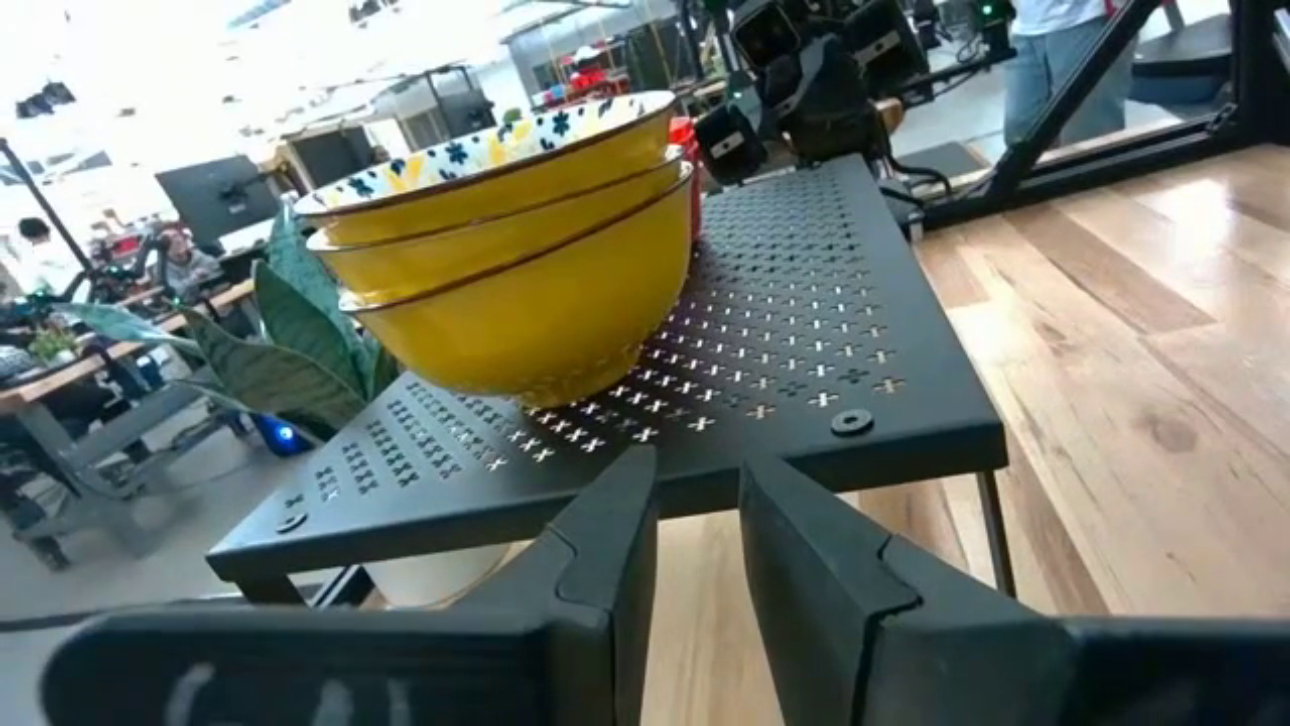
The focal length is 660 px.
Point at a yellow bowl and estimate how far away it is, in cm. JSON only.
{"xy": [531, 333], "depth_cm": 19.4}
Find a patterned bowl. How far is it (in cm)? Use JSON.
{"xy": [396, 269], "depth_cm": 18.1}
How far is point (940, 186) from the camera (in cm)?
74.7
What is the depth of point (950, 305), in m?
0.53
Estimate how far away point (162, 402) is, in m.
3.26
